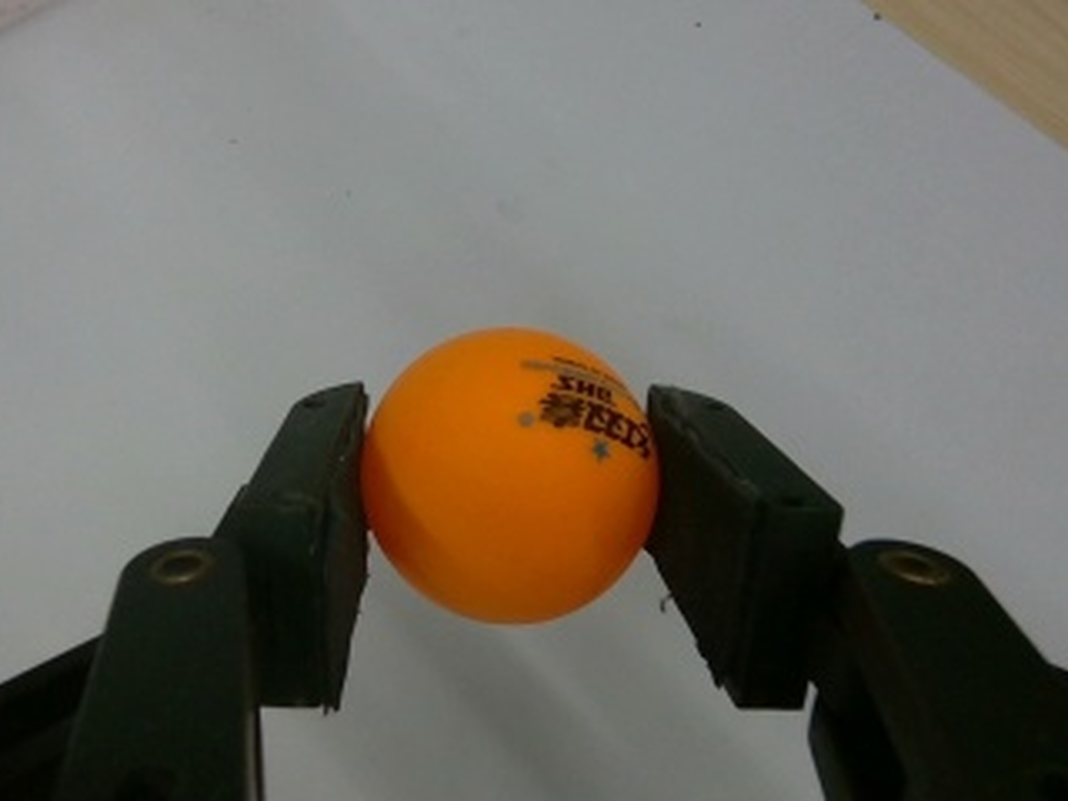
> Pushing it away from the image centre, which direction does the wooden strip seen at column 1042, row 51 go: left or right?
Right
> If the frame were rotated by two half-turns, where would the wooden strip sit relative to the orange ball, left or right?
Right
> With y pointing up, when moving the mouse from the orange ball to the wooden strip, is the vertical offset negative or positive?
Positive
> Which direction should the wooden strip be pushed, away from the camera or toward the camera, so it ends up the same distance from the lens as the orange ball?
Toward the camera
> Flicking between left and right images of a stereo camera here, which would appear to jump more: the orange ball or the wooden strip?
The orange ball
